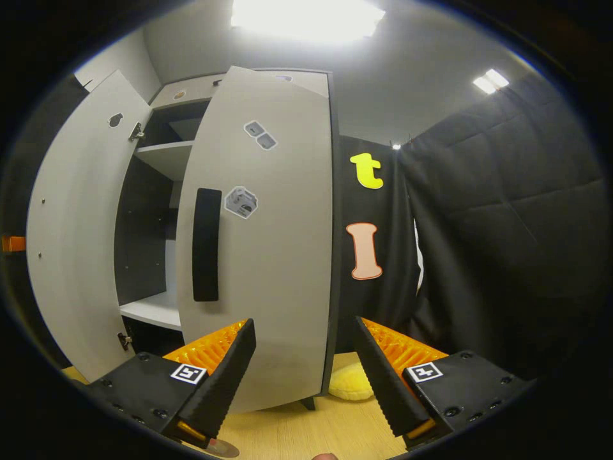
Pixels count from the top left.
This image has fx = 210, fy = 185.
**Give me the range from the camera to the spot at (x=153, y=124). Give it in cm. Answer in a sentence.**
From the lens, the spot at (x=153, y=124) is about 35.9 cm away.

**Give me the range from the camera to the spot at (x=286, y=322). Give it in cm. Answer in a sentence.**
From the lens, the spot at (x=286, y=322) is about 29.7 cm away.

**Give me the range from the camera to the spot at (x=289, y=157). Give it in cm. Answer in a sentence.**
From the lens, the spot at (x=289, y=157) is about 31.7 cm away.

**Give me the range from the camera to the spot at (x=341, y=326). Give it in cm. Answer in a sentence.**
From the lens, the spot at (x=341, y=326) is about 85.7 cm away.

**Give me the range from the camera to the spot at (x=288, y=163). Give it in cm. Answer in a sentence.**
From the lens, the spot at (x=288, y=163) is about 31.6 cm away.

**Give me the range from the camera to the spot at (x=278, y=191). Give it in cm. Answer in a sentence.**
From the lens, the spot at (x=278, y=191) is about 30.5 cm away.

